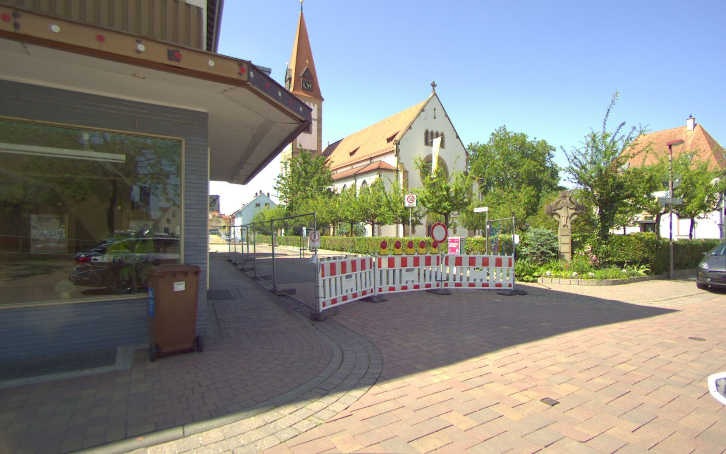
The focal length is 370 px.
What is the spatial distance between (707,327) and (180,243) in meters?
8.33

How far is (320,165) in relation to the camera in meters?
45.7

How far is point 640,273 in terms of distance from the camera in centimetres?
1279

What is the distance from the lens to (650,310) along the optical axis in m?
7.68

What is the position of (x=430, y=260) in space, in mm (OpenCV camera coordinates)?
(1749, 791, 10046)

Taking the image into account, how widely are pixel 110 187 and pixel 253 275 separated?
7253mm

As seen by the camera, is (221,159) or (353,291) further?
(221,159)

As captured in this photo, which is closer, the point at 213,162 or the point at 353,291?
the point at 353,291

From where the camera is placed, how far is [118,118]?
4785 mm

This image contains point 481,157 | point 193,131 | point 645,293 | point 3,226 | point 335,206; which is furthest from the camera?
point 481,157

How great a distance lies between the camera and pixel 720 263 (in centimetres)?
1062

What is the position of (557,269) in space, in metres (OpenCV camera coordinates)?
(6.44, 1.28, 12.50)

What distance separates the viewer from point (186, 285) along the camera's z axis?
14.9 feet

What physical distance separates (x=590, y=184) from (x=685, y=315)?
7440 millimetres

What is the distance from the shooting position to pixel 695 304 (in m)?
8.30

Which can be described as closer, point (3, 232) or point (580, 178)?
point (3, 232)

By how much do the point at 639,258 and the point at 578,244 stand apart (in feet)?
7.03

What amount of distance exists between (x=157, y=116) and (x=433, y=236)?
24.2 ft

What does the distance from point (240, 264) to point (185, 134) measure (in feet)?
40.2

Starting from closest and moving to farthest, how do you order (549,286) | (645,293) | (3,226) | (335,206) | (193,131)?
1. (193,131)
2. (3,226)
3. (645,293)
4. (549,286)
5. (335,206)

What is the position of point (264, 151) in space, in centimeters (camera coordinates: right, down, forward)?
(-221, -163, 811)

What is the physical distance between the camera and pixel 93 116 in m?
4.68

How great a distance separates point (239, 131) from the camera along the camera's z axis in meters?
6.70
